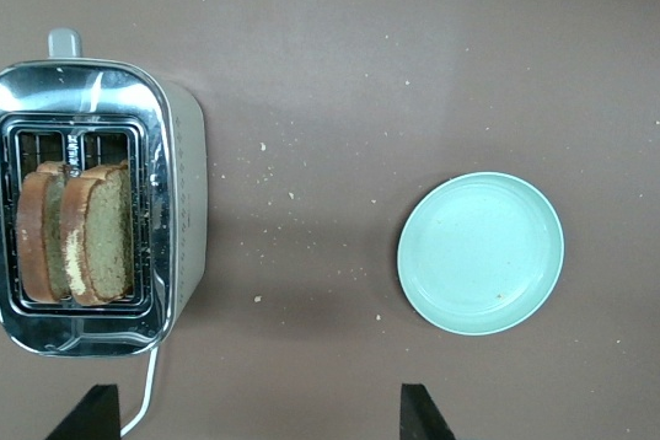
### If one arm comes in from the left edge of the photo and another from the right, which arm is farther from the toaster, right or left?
Right

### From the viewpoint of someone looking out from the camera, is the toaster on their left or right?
Left

